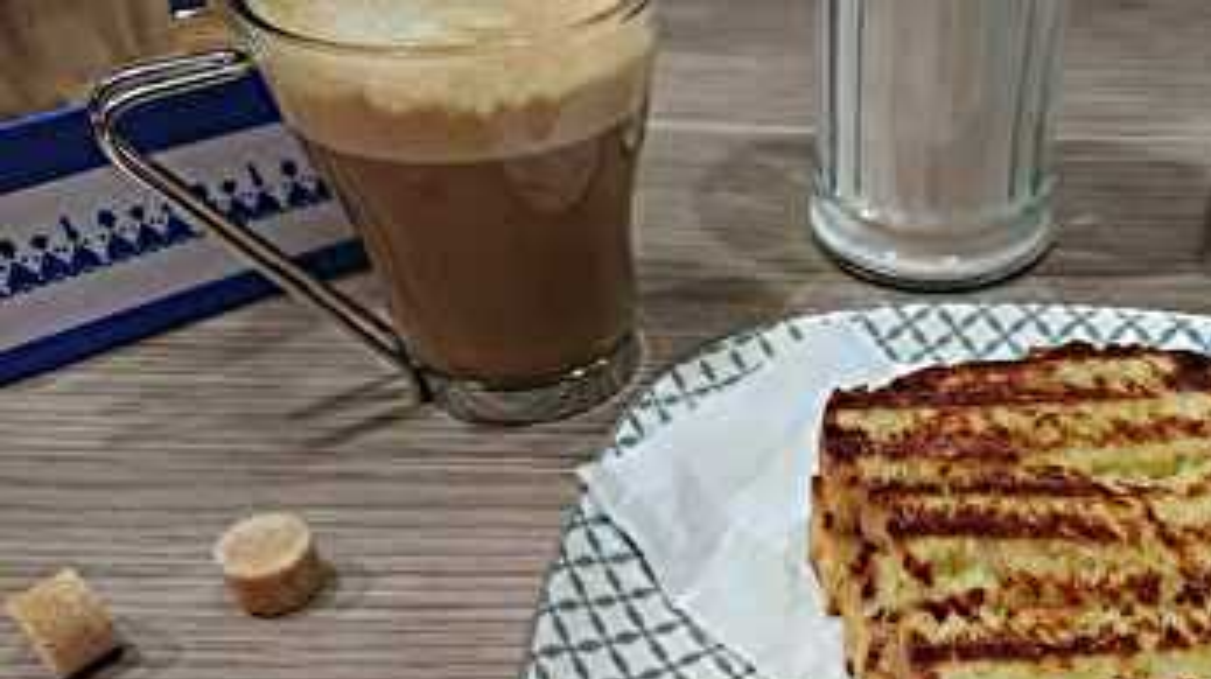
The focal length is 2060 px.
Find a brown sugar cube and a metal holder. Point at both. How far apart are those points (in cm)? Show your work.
Brown sugar cube: at (271, 565), depth ≈ 44.3 cm
Metal holder: at (208, 215), depth ≈ 47.2 cm
Offset in the image plane ≈ 8.2 cm
Depth offset = 47.2 - 44.3 = 2.9 cm
Straight-line distance = √(offset in the image plane² + depth offset²) = √(8.2² + 2.9²) = 8.7 cm
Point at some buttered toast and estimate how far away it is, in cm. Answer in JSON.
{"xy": [1128, 600], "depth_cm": 41.2}
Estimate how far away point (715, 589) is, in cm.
43.9
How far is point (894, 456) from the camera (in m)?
0.439
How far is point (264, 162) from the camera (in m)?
0.507
